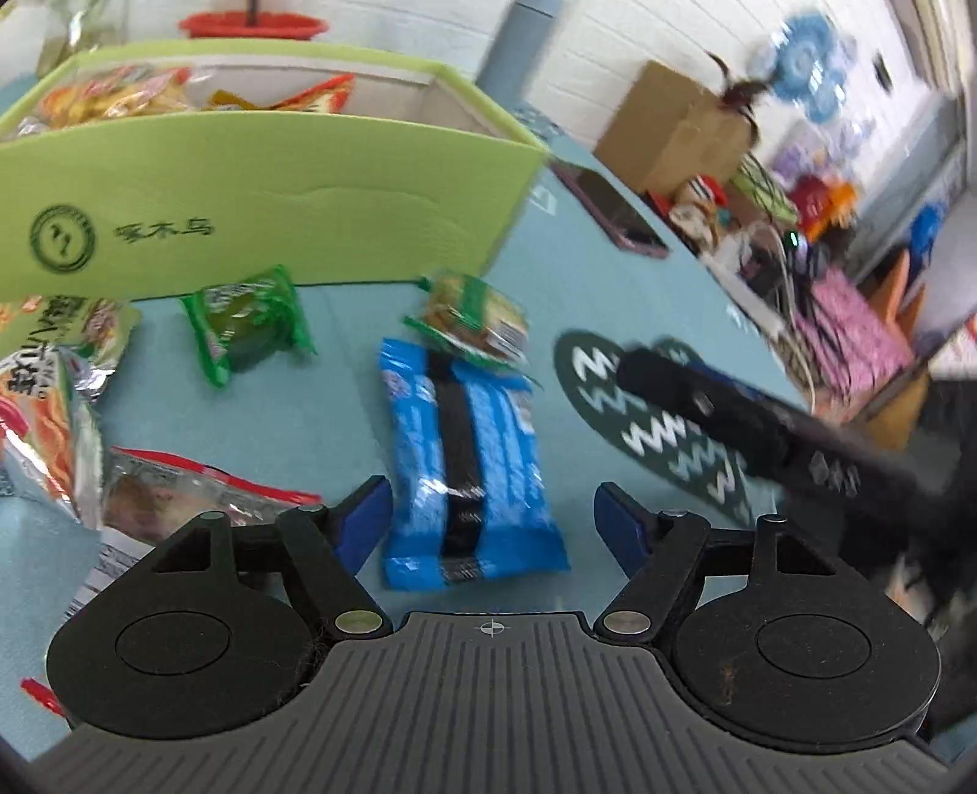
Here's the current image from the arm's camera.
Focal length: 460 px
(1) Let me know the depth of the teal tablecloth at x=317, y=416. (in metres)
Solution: The depth is 0.172 m.
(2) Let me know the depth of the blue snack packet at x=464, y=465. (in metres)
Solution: The depth is 0.158 m.
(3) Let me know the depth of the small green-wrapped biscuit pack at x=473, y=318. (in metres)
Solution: The depth is 0.191 m.
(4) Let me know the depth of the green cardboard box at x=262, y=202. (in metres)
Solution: The depth is 0.161 m.
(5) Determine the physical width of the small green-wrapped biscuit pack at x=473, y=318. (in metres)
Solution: Something like 0.049 m.
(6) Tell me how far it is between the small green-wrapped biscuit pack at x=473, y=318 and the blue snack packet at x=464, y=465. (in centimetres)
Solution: Straight line: 6.5 cm.
